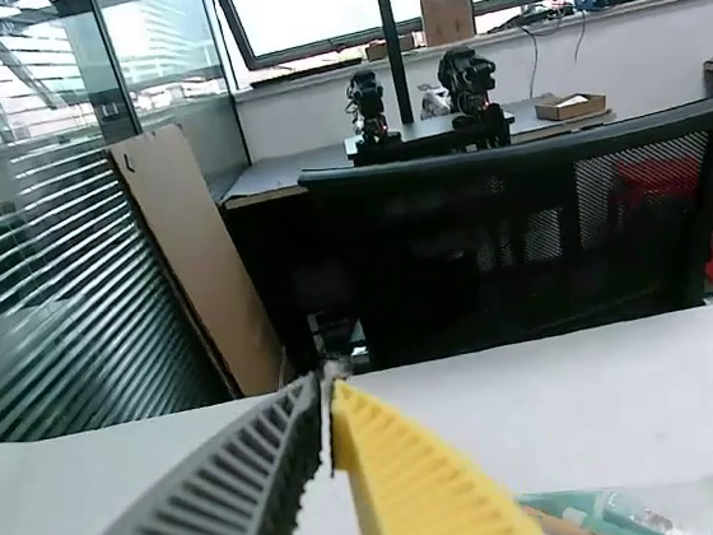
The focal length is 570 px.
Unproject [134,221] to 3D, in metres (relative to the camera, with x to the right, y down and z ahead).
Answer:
(-0.400, -0.084, 1.040)

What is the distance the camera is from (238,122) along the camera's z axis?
1835mm

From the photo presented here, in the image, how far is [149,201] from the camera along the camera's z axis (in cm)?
101.6

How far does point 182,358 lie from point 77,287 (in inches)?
11.83

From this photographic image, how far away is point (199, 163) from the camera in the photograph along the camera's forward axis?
142.4 centimetres

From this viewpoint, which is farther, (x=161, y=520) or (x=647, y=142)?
(x=647, y=142)

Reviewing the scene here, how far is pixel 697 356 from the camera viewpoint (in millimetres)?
477

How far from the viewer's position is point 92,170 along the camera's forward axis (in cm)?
99.0

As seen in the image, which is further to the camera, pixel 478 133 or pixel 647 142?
pixel 478 133

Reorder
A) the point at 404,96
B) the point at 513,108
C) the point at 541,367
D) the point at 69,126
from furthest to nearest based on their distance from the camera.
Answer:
the point at 513,108 > the point at 404,96 > the point at 69,126 > the point at 541,367

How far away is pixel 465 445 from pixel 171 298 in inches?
31.21

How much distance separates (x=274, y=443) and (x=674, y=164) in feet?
1.937

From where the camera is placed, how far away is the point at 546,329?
70.6 cm

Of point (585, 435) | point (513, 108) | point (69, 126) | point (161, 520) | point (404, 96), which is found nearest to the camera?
point (161, 520)

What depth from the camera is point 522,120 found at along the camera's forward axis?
1528 mm

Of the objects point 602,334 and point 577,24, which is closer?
point 602,334

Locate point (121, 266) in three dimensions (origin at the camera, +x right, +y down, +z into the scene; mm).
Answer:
(-417, -1, 1025)

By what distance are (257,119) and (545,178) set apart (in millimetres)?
1409

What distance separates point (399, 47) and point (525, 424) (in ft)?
3.616

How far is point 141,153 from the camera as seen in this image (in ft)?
3.438

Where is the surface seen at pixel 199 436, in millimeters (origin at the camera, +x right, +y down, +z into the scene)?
(-145, 155, 529)

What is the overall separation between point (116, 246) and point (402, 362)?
0.575 metres

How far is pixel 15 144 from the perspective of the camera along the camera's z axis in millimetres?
824
